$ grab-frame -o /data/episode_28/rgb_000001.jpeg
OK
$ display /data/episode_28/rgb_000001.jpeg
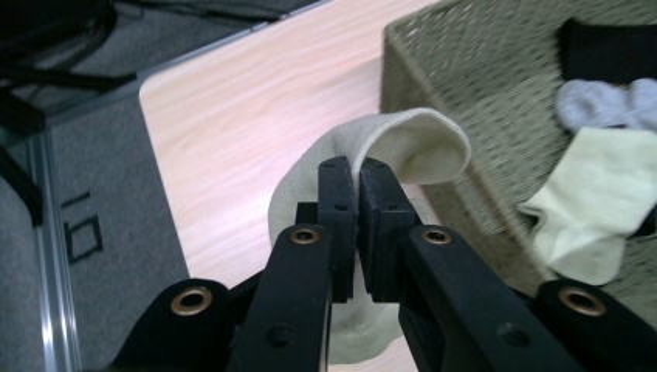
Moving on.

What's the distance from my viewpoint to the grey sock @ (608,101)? 0.323m
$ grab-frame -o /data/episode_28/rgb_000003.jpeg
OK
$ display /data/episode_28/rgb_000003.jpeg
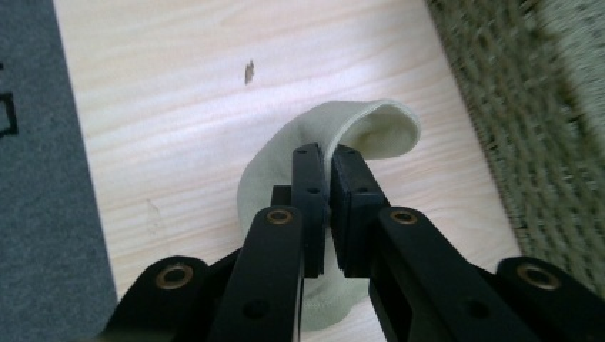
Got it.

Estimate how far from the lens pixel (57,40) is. 0.830m
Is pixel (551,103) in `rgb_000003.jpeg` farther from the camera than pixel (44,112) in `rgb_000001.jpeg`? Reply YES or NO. NO
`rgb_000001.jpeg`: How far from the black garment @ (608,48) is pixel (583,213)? 0.194m
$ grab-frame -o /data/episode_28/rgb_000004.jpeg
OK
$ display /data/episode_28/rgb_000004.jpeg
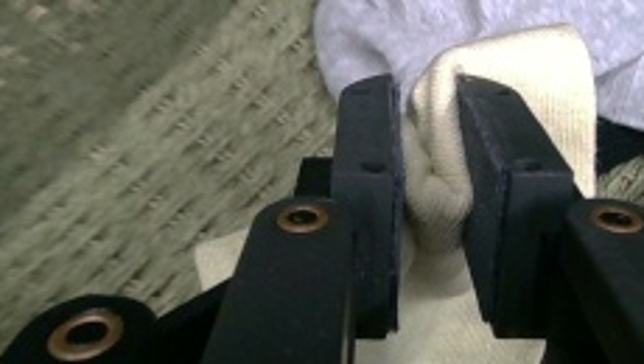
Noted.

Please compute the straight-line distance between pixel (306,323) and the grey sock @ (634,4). 0.205m
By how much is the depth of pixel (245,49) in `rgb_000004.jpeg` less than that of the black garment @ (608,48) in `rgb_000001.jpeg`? 0.113m
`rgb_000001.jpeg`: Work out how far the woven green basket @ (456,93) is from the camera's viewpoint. 0.361m
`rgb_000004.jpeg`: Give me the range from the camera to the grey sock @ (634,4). 0.209m
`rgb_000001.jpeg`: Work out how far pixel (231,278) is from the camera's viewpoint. 0.322m
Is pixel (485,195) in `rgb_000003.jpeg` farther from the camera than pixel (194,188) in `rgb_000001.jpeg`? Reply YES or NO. NO
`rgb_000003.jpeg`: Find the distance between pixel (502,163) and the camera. 0.189m
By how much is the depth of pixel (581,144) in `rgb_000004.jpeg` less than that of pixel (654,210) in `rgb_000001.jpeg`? 0.168m
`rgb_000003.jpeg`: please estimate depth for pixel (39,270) 0.745m
